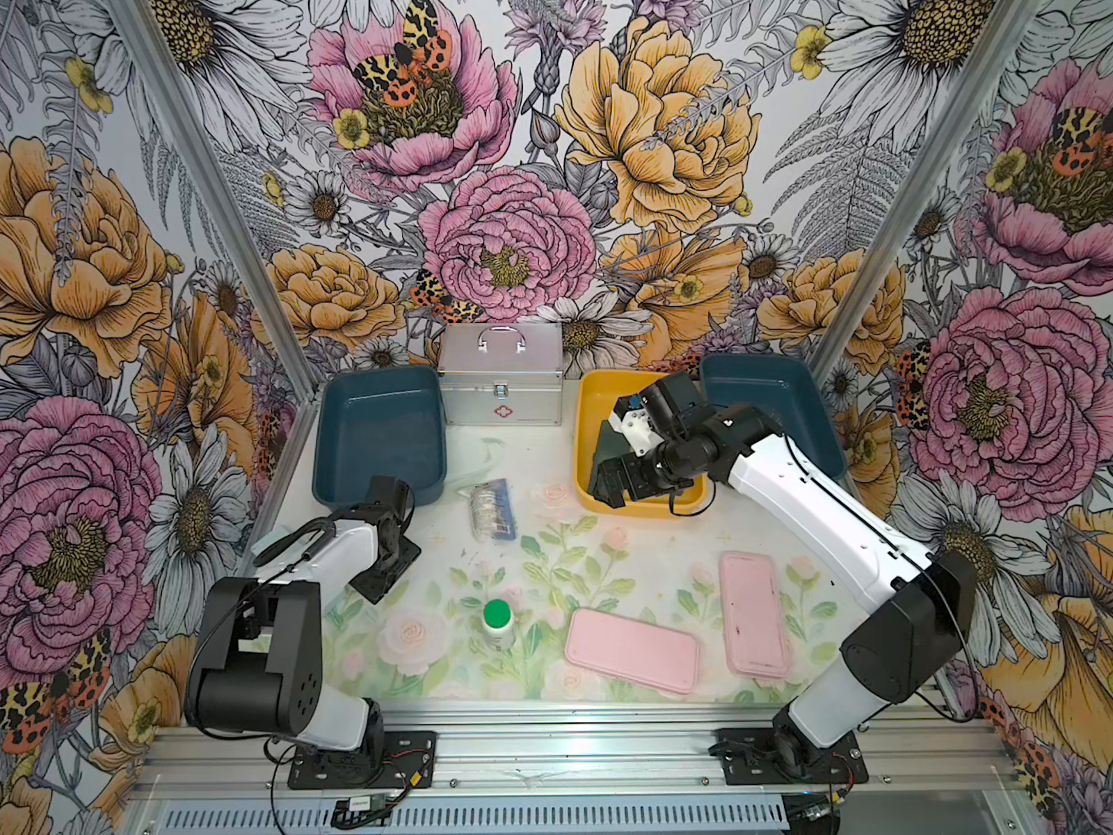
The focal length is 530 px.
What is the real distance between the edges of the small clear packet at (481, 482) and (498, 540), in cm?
12.1
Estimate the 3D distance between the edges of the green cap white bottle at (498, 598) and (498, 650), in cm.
8.7
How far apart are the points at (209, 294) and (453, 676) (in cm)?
76.1
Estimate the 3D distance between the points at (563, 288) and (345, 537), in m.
0.688
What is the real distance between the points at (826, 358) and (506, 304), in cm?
73.1
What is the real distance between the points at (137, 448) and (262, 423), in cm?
34.6
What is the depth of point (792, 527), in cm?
52.7
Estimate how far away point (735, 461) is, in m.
0.548
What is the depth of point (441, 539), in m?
0.984
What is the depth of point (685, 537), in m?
0.995
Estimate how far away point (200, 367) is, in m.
0.885
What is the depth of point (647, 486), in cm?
71.7
